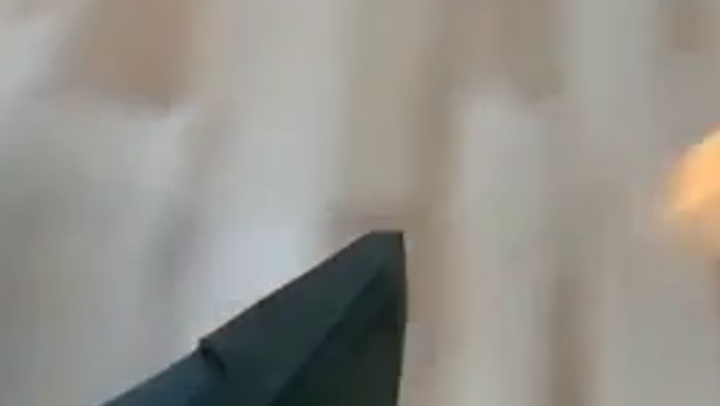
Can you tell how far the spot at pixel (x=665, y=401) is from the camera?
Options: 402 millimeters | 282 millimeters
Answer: 282 millimeters
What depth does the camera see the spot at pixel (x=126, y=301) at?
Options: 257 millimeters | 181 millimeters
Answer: 257 millimeters
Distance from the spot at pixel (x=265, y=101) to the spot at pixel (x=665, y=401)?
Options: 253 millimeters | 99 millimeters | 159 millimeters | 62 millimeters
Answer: 159 millimeters
